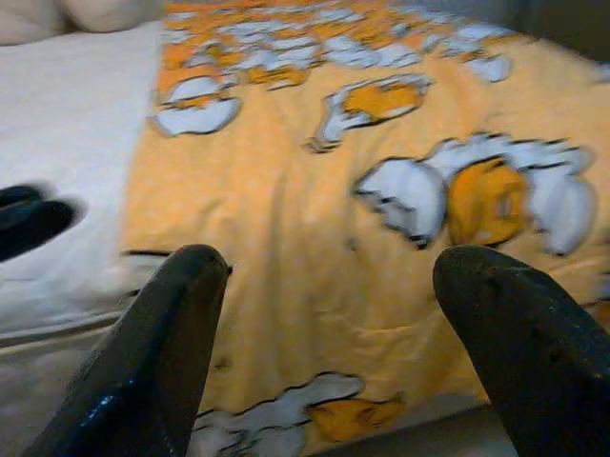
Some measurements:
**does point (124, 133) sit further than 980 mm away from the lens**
No.

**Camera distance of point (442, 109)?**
About 544 mm.

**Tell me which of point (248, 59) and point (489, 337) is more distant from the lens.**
Point (248, 59).

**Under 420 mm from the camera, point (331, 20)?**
No.

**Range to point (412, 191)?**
About 447 mm.

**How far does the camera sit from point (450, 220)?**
About 438 mm.

